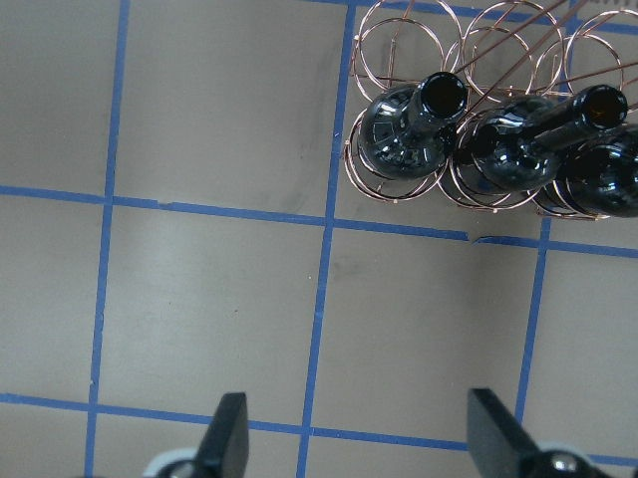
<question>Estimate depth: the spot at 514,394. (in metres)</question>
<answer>0.521 metres</answer>
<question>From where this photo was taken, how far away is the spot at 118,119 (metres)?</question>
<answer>0.503 metres</answer>
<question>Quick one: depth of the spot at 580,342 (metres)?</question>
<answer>0.516 metres</answer>
